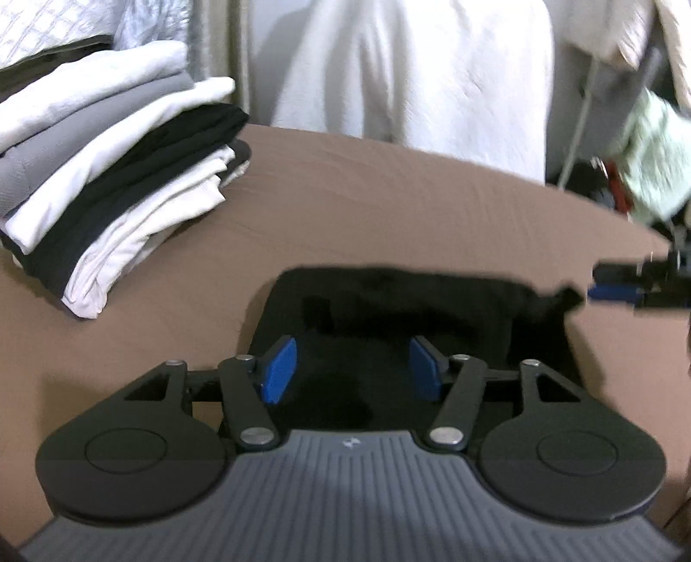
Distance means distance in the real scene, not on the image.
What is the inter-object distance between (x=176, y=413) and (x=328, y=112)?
97.6 centimetres

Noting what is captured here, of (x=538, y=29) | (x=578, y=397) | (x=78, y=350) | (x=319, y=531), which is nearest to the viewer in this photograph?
(x=319, y=531)

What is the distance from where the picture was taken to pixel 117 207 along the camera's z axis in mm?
264

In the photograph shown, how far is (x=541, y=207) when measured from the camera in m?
0.519

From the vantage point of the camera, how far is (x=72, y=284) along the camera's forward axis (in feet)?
0.766

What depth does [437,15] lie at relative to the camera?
633 mm

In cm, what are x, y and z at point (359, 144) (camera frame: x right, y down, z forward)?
(2.0, -26.5, 62.0)

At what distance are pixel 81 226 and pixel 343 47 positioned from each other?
83.7cm

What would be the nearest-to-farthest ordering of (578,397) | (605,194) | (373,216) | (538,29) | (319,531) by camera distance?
1. (319,531)
2. (578,397)
3. (373,216)
4. (538,29)
5. (605,194)

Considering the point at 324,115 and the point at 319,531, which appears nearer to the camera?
the point at 319,531

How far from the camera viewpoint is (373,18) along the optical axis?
672 mm

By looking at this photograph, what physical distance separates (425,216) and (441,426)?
39.2cm

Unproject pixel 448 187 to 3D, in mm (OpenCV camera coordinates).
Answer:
(166, -148, 513)

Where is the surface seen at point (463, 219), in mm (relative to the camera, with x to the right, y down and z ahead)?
(161, -79, 435)

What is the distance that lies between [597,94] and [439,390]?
123.0cm

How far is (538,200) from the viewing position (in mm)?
542

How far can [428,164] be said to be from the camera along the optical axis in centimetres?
58.0

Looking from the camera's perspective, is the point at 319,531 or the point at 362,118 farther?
the point at 362,118

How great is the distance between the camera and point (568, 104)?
815 mm

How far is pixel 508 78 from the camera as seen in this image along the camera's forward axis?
0.704 m

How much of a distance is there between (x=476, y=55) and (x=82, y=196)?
92.0cm

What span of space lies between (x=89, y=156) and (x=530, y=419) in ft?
1.152

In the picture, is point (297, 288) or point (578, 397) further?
point (297, 288)
